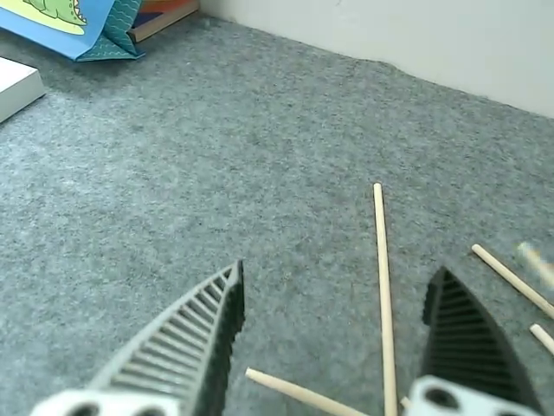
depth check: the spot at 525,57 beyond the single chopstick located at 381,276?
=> Yep.
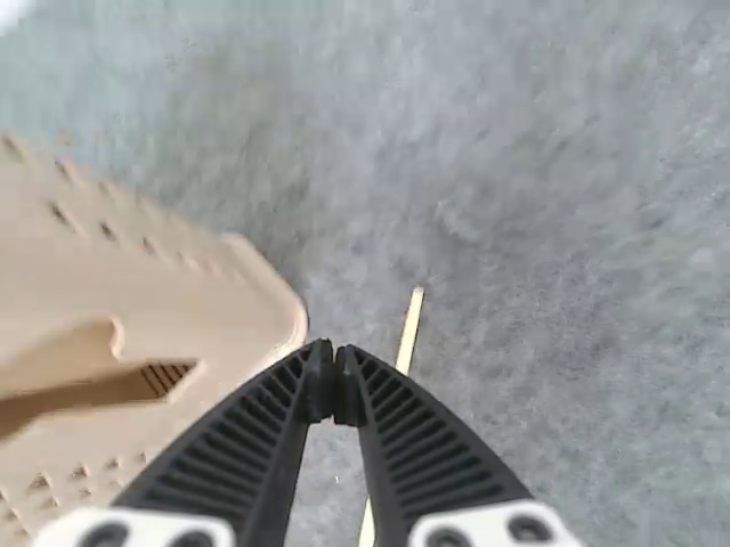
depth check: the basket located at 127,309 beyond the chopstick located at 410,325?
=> Nope.
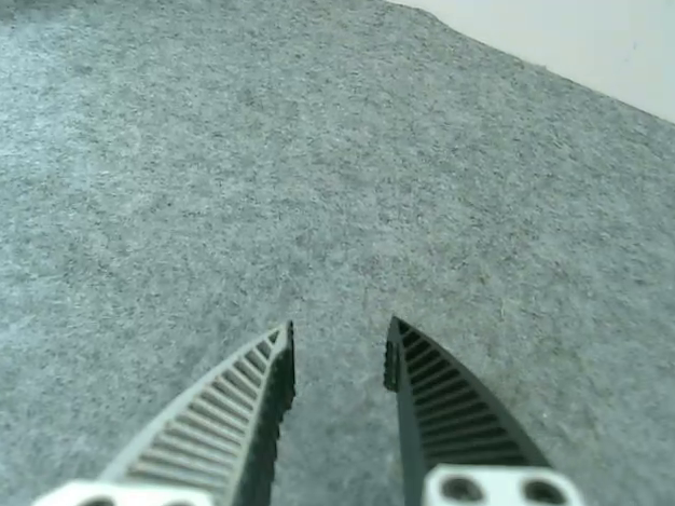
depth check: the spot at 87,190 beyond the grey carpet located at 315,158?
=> Nope.
